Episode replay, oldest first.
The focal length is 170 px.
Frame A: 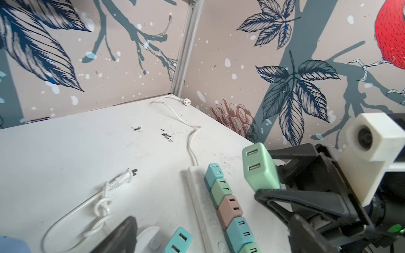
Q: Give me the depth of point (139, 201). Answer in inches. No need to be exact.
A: about 14 inches
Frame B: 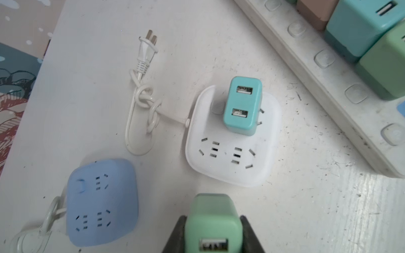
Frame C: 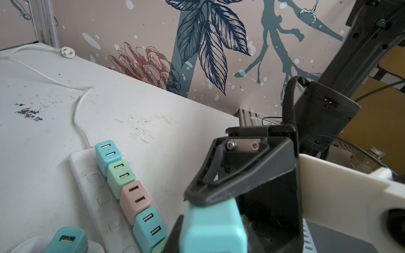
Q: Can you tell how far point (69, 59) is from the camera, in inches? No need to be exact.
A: about 22 inches
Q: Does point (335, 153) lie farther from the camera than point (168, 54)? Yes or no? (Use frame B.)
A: no
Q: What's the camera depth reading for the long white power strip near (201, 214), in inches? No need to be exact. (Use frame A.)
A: about 13 inches
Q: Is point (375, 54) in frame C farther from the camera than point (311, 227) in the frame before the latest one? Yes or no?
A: yes
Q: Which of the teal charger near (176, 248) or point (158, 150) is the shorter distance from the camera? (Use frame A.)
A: the teal charger near (176, 248)
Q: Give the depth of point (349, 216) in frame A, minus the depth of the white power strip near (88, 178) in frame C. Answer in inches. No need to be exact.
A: -5 inches
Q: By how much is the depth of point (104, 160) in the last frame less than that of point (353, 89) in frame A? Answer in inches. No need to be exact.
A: 11 inches
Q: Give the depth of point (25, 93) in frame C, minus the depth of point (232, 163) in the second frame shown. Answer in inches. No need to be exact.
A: 9 inches
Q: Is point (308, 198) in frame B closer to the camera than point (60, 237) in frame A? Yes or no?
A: yes
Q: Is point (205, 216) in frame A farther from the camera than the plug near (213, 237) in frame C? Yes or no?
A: yes
